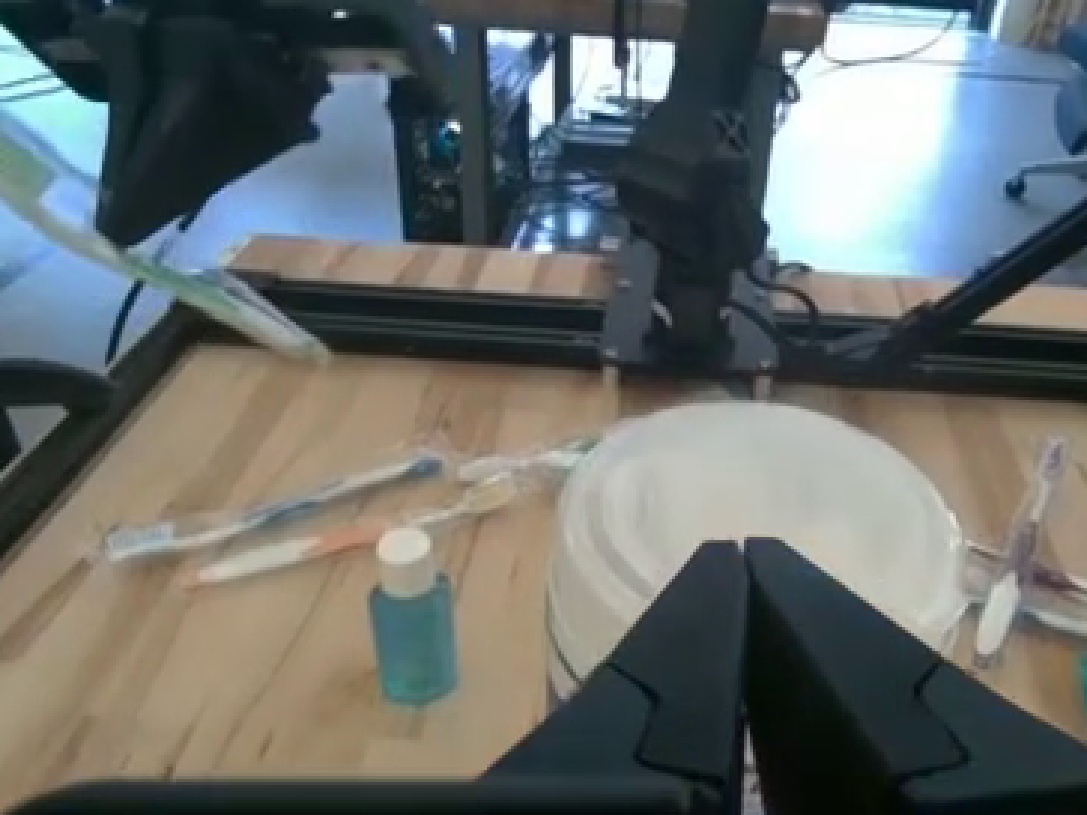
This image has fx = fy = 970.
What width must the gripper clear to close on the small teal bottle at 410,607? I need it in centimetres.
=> 3.4 cm
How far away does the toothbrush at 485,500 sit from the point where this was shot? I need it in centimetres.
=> 56.5 cm
